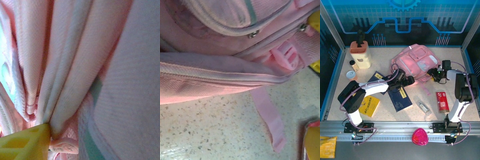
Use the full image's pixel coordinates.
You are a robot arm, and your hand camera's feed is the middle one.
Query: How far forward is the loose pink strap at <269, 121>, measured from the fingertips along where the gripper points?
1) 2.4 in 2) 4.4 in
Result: 2
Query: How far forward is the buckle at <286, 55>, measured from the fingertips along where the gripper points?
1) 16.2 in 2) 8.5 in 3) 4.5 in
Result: 3
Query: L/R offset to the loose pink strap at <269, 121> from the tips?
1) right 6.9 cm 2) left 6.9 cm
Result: 1
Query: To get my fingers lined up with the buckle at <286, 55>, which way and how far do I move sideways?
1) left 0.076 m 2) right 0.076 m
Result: 2
